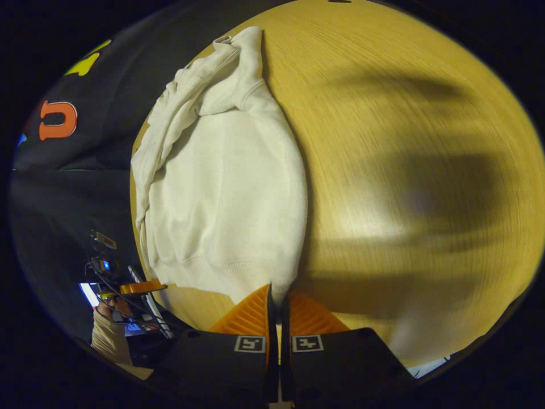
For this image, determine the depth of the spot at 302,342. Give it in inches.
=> 2.2 inches
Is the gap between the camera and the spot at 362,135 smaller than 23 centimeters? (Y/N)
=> Y
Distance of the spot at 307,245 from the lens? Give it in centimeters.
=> 11.9 centimeters
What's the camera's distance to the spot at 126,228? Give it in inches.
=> 35.3 inches
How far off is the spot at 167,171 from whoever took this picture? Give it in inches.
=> 10.2 inches
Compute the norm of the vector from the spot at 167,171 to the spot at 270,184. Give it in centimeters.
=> 21.7 centimeters
